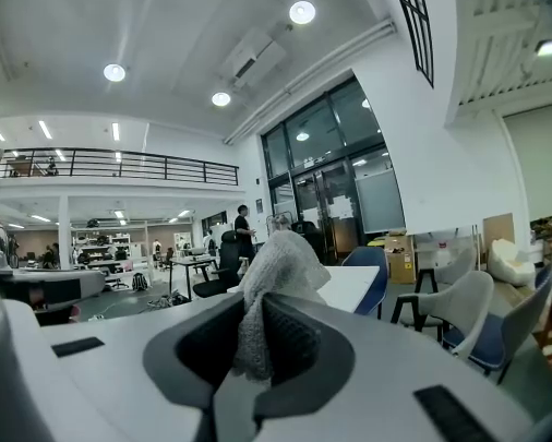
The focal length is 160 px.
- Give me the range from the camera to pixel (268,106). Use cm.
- 419.5 centimetres
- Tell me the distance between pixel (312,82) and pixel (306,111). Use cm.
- 86.2 centimetres
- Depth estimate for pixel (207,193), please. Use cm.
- 466.3 centimetres
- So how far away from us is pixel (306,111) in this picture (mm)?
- 4242 millimetres
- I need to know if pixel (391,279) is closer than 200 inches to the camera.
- yes
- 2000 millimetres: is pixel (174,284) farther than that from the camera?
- yes
